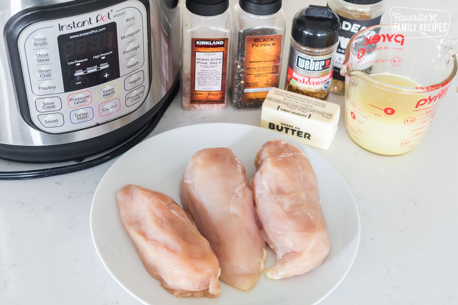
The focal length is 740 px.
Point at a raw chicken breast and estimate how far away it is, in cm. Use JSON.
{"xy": [225, 214], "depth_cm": 91.1}
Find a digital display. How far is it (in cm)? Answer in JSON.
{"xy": [89, 56], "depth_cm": 87.9}
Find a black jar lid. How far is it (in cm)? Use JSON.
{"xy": [315, 27], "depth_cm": 100.2}
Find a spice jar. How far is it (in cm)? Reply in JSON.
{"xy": [313, 51], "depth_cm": 102.4}
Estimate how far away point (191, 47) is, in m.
1.028
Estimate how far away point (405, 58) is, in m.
1.115
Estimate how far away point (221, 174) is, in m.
0.939
